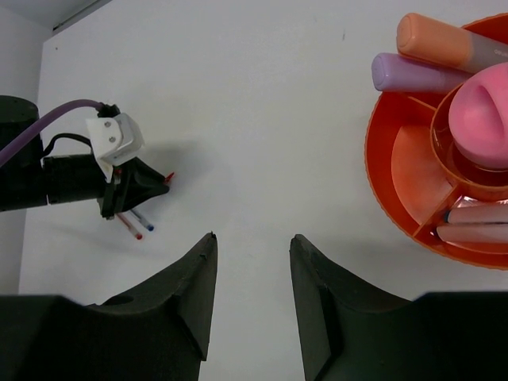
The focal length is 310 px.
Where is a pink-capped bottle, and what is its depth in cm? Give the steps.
Position in the image: (480, 115)
Opposite edges: (478, 73), (478, 163)
Apparent size = 163 − 73 = 90 px
Physical size ≈ 4.0 cm
Distance = focal length × physical size / apparent size = 310 × 4.0 / 90 = 13.8 cm
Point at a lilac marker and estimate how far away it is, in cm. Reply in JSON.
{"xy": [413, 75], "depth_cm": 18.9}
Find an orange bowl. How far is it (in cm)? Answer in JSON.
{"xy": [381, 182], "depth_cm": 23.8}
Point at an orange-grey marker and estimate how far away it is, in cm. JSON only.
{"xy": [452, 44], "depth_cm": 17.9}
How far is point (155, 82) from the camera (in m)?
0.521
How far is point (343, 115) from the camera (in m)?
0.330
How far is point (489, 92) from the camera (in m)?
0.127
